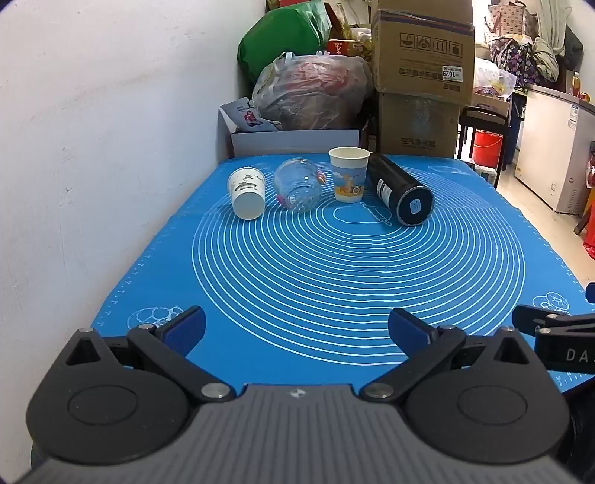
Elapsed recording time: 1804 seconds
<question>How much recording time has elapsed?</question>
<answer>The elapsed recording time is 1804 seconds.</answer>
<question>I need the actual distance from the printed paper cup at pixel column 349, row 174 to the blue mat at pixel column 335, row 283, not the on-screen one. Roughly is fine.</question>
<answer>207mm</answer>
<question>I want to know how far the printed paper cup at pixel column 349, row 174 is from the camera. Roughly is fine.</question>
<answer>439mm</answer>
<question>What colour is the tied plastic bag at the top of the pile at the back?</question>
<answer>The bag is green.</answer>
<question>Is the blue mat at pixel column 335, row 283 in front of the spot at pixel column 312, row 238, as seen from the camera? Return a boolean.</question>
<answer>true</answer>
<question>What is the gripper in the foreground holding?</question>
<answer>Nothing, it is empty</answer>
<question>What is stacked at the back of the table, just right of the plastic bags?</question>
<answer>Cardboard boxes</answer>
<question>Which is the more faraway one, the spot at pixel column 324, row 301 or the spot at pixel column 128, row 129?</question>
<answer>the spot at pixel column 128, row 129</answer>
